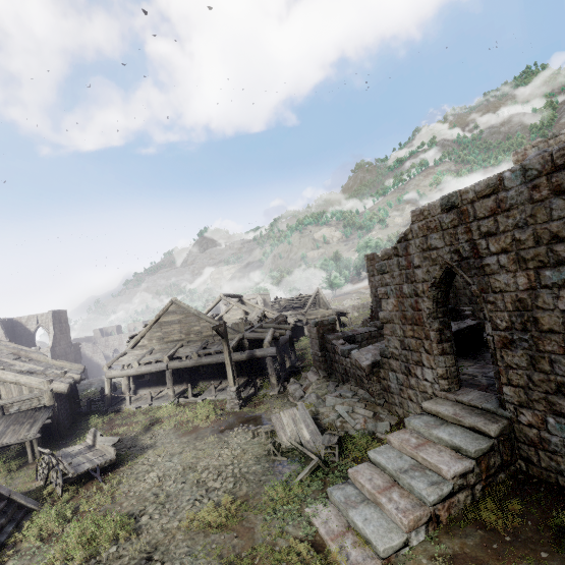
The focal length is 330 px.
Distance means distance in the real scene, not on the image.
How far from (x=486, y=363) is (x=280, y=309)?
39.5 metres

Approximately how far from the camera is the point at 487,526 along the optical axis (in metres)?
6.96

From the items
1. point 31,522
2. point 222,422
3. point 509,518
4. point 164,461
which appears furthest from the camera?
point 222,422

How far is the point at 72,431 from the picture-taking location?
59.4 feet

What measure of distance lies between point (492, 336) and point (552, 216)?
3.22 m

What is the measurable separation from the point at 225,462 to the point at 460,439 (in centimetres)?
801

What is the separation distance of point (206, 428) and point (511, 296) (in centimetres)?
1369

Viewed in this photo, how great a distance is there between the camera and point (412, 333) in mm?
11244

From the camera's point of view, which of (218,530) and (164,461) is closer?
(218,530)

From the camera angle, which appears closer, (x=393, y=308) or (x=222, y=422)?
(x=393, y=308)

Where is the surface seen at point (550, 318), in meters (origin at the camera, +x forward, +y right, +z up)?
(7.13, 5.85, -0.80)

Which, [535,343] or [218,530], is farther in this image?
[218,530]

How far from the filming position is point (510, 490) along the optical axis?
25.1 feet

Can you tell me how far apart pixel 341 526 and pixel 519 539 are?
12.1 feet

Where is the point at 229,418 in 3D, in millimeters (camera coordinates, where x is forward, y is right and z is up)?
(16192, -2668, -6891)

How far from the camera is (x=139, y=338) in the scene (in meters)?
23.5

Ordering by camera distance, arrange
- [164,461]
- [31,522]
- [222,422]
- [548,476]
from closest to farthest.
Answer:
[548,476] < [31,522] < [164,461] < [222,422]

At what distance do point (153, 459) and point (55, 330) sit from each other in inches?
1208

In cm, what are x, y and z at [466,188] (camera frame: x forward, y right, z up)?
(859, 481, 242)

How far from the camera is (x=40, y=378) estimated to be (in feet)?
58.5

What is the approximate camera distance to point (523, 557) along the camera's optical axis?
239 inches

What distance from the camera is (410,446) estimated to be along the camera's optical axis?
8.87 meters

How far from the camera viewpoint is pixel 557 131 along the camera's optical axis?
23.5 metres
